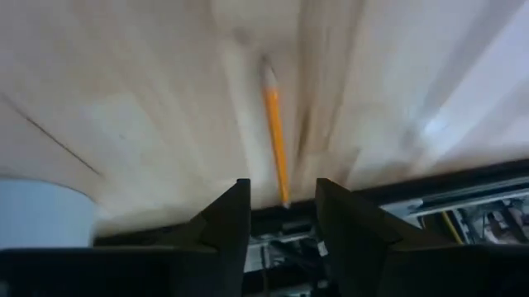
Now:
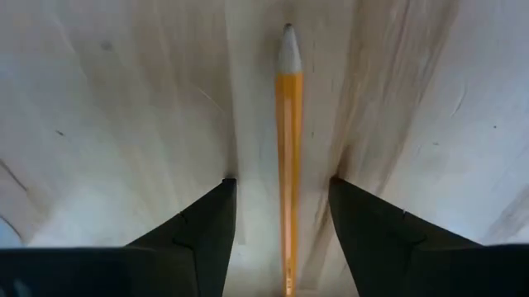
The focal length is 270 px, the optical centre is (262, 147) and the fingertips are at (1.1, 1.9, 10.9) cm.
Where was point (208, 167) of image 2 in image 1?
[226, 139]
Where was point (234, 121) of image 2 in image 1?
[237, 112]
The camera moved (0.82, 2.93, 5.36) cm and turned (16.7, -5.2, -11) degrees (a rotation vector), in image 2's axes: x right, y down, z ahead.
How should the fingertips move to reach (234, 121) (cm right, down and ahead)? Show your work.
In image 1: (237, 112)
Lens distortion: small
Corrected for the turn = (237, 112) rotated by (-16.7, 5.2, 11) degrees = (261, 189)
Disparity in y = 189 - 121 = 68 px
Pixels from centre = 189 - 147 = 42 px
Depth = (focal length * move down - pixels from centre * move ahead) / disparity = (270 * 2.93 - 42 * 5.36) / 68 = (791.1 - 225.12) / 68 = 565.98 / 68 = 8.3 cm
Right of the camera = (x - centre x) * depth / focal length = (234 - 262) * 8.3 / 270 = -0.9 cm
Down from the camera = (y - centre y) * depth / focal length = (121 - 147) * 8.3 / 270 = -0.8 cm
Offset = (right, down, depth) - fingertips = (-0.9, -0.8, 8.3) - (1.1, 1.9, 10.9) = (-2.0, -2.7, -2.6) cm
Is that point where the fingertips would close? no
